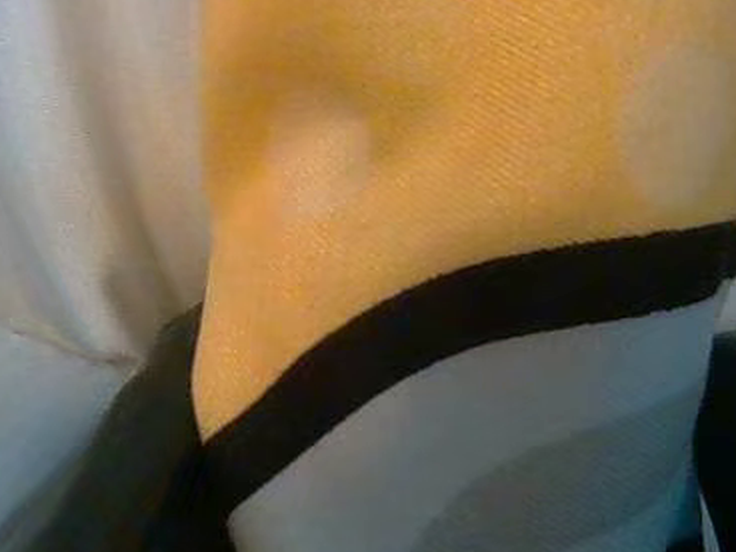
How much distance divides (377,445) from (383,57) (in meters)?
0.03

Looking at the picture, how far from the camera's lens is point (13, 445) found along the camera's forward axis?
8.2 cm

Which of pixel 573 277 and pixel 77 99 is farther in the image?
pixel 77 99

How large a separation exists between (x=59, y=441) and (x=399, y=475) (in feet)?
0.13

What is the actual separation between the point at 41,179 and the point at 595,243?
0.05 meters

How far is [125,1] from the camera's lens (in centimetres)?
8.0

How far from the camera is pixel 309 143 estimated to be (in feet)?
0.22

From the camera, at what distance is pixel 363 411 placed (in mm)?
65

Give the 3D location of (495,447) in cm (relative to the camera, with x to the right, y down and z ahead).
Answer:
(1.0, 1.4, 6.4)

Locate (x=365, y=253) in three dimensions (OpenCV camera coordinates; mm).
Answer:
(0, -2, 63)

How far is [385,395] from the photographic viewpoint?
64 mm

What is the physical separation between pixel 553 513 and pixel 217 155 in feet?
0.14

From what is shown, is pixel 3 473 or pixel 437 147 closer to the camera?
pixel 437 147

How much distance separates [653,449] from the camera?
66 mm

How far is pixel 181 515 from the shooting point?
0.215 feet

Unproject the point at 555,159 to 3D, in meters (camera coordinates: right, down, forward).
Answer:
(0.014, -0.009, 0.059)

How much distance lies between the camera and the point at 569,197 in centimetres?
5.9

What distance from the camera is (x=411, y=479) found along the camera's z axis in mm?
66

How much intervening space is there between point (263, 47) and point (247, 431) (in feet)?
0.10

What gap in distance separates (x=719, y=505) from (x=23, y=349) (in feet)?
0.24
